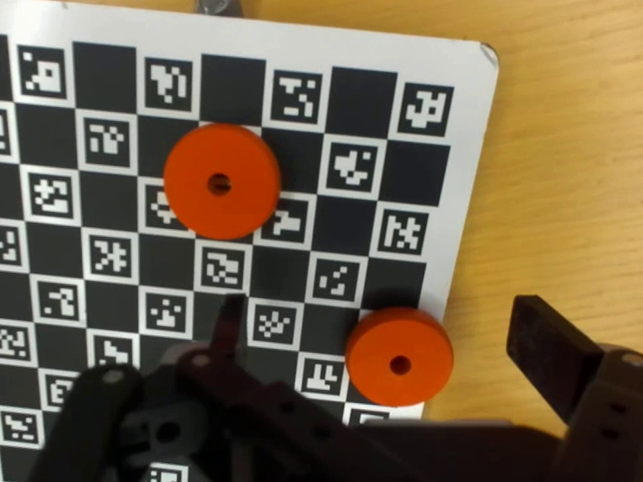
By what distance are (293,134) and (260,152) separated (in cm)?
1.4

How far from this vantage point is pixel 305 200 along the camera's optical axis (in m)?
0.163

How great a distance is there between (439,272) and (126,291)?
11.1 cm

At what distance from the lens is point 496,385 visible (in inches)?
7.93

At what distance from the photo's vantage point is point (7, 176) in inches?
6.26

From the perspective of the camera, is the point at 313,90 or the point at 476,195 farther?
the point at 476,195

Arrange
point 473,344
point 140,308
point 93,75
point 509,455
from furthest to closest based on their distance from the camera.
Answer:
1. point 473,344
2. point 140,308
3. point 93,75
4. point 509,455

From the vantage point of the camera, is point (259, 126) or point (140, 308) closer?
point (259, 126)

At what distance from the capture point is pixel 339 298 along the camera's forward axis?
175 millimetres

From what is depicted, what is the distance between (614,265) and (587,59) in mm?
74

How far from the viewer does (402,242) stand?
16.8cm

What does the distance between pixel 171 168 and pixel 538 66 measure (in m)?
0.125

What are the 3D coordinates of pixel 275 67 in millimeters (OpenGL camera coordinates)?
(-14, 53, -149)

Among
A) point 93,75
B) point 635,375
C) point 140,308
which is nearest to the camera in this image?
point 635,375

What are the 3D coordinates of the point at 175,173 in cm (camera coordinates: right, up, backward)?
(-4.5, 2.1, -14.9)

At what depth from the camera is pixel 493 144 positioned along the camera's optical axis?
17.6cm

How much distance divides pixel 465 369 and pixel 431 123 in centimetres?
10.1

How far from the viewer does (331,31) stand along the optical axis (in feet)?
0.480

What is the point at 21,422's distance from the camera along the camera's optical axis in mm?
192

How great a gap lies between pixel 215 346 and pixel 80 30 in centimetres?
10.4

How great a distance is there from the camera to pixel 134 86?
0.150 meters

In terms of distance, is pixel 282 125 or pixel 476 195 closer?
pixel 282 125

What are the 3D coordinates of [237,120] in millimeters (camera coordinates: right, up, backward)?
(-27, 38, -154)
